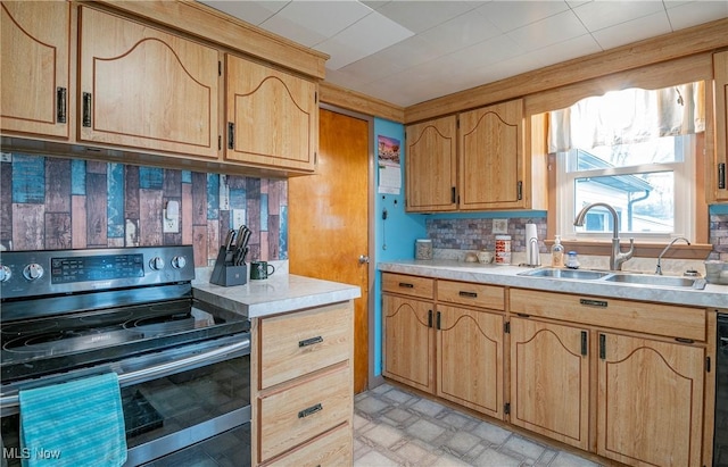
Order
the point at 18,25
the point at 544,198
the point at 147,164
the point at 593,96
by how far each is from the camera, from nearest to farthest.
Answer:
the point at 18,25 < the point at 147,164 < the point at 593,96 < the point at 544,198

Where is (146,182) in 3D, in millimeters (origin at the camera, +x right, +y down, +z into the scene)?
(-1035, -243, 1831)

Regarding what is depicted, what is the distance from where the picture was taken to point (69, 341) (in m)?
1.21

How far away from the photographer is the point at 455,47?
2096mm

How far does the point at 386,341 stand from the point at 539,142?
1850mm

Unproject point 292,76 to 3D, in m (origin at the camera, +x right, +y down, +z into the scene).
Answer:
(-0.38, -0.83, 2.04)

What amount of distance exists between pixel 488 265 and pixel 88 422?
2.44m

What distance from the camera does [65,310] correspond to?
60.0 inches

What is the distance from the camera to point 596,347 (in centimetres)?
199

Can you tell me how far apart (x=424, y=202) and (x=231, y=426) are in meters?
2.17

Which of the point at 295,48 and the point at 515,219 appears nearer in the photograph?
the point at 295,48

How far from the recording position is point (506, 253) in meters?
2.86

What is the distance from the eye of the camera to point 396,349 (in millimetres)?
2973

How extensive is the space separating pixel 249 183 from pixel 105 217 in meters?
0.75

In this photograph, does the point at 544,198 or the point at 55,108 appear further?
the point at 544,198

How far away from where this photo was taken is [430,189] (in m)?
3.08

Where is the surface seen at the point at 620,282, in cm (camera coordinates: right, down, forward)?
(138, 26, 208)

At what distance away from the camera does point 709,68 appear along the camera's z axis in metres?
1.92

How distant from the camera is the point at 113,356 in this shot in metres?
1.15

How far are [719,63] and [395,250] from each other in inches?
86.9

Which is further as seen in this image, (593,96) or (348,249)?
(348,249)

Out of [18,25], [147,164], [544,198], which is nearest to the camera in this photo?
[18,25]

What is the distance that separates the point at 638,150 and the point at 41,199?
3163 millimetres
